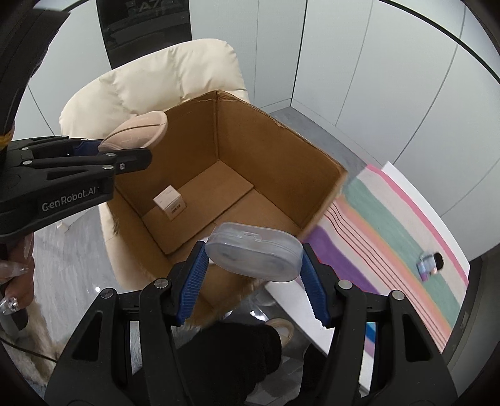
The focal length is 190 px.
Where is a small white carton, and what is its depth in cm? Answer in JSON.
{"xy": [170, 201], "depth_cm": 38.1}
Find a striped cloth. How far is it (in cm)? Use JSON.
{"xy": [406, 231], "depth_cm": 37.9}
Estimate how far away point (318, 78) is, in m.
1.050
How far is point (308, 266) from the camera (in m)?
0.089
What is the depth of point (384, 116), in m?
0.823
